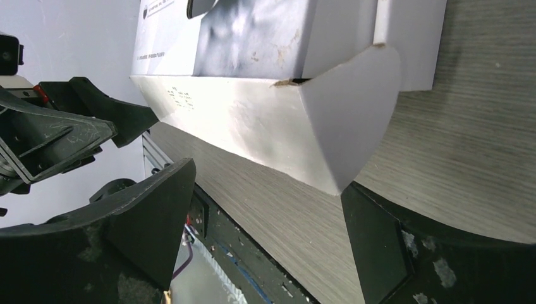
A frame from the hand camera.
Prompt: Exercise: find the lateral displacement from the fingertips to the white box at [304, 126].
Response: Measured sideways from the fingers, the position of the white box at [304, 126] is 1.6 centimetres right.

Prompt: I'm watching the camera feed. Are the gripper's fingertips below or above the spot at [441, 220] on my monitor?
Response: The gripper's fingertips appear above the spot at [441, 220] in the 2D image.

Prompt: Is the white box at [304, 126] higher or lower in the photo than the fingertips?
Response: In the photo, the white box at [304, 126] appears higher than the fingertips.

